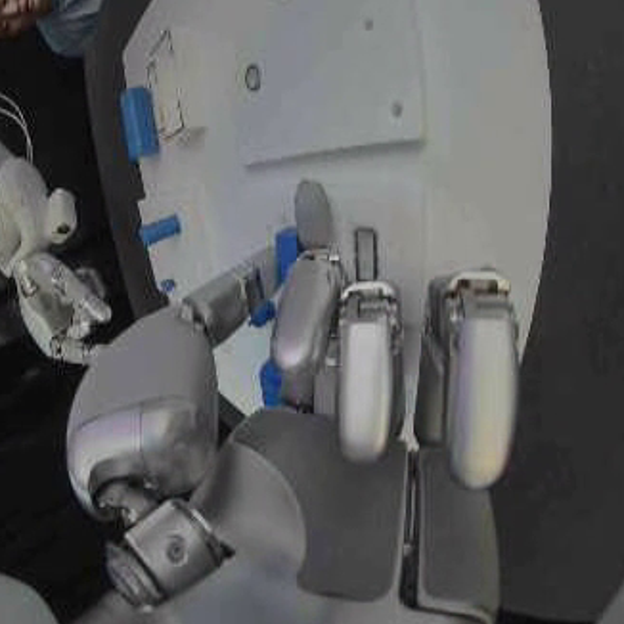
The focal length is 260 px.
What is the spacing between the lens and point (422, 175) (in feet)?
0.320

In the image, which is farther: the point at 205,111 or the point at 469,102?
the point at 205,111

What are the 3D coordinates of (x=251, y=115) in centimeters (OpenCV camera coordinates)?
(-3.2, -8.8, 12.5)

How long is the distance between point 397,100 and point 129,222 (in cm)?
45.0

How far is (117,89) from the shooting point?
23.9 centimetres

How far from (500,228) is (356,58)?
0.261 ft

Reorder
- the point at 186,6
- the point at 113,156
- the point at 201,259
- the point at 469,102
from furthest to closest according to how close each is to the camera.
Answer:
the point at 113,156 > the point at 201,259 > the point at 186,6 > the point at 469,102

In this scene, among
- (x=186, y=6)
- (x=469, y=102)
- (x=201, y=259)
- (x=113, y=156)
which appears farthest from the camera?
(x=113, y=156)

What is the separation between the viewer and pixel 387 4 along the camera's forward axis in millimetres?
69

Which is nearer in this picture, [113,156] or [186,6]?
[186,6]

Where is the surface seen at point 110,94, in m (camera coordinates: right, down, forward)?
(-0.314, -0.268, 0.263)

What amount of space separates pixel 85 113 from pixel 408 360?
3.091 feet

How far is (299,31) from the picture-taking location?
90 mm

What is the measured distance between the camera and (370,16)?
0.074 metres

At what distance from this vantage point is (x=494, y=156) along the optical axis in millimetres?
79

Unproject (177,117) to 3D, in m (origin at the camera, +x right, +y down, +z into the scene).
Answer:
(-0.096, -0.112, 0.148)

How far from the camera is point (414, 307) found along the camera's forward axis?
4.71 inches

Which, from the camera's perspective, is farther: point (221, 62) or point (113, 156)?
point (113, 156)

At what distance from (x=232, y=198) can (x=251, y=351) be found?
0.118 meters

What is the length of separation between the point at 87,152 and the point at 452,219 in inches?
36.75

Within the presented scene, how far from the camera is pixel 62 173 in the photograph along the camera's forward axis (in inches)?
19.19

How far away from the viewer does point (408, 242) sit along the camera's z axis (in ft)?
0.360
